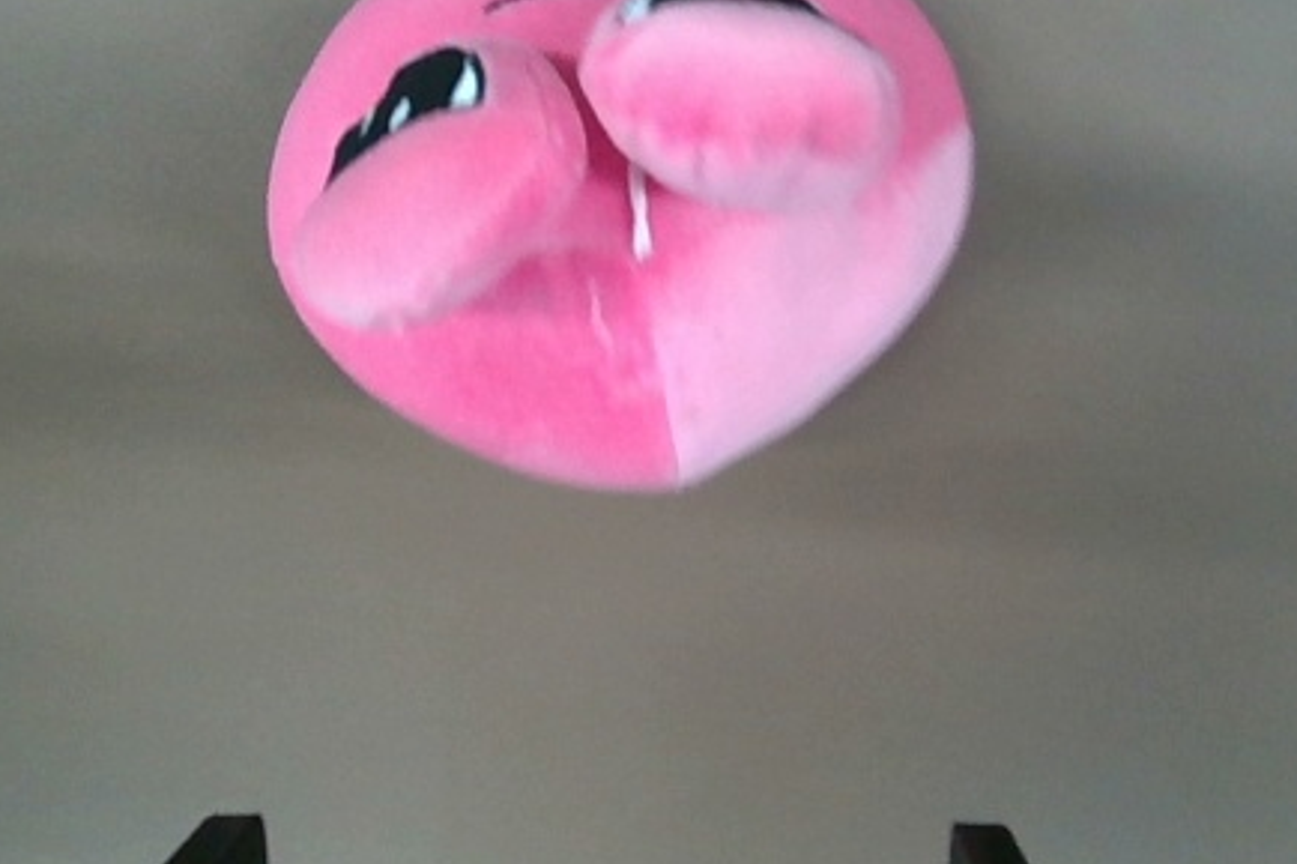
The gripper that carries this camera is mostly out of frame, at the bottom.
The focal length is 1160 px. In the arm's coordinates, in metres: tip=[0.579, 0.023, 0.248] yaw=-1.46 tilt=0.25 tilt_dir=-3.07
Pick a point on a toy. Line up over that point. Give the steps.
Toy: pixel (620, 258)
Going straight down, the gripper lands at: (651, 479)
Error right in the picture ≈ -0.004 m
Error up in the picture ≈ 0.061 m
Picture right, in the arm's axes = (cos(yaw), sin(yaw)) = (cos(-1.46), sin(-1.46)) = (0.111, -0.994)
Picture up, in the arm's axes = (-sin(yaw), cos(yaw)) = (0.994, 0.111)
Move = error right × picture right + error up × picture up = -0.004 × (0.111, -0.994) + 0.061 × (0.994, 0.111) = (0.060, 0.011) m
Goal = tip + move = (0.579, 0.023) + (0.060, 0.011) = (0.639, 0.034) m
Distance to move = √(0.060² + 0.011²) = 0.061 m
Already lined up (within 0.02 m)? 0.061 ≥ 0.02, so no
